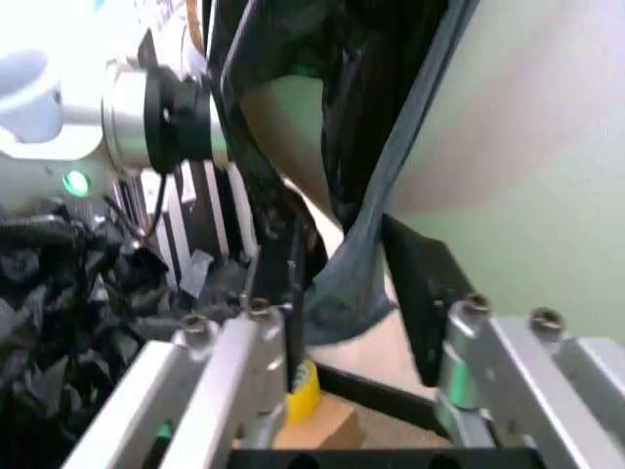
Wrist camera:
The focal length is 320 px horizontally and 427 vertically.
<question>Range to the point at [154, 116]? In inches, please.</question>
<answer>around 9.9 inches</answer>
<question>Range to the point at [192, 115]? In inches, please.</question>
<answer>around 10.6 inches</answer>
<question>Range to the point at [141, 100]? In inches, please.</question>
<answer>around 9.9 inches</answer>
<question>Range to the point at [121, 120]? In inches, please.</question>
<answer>around 9.7 inches</answer>
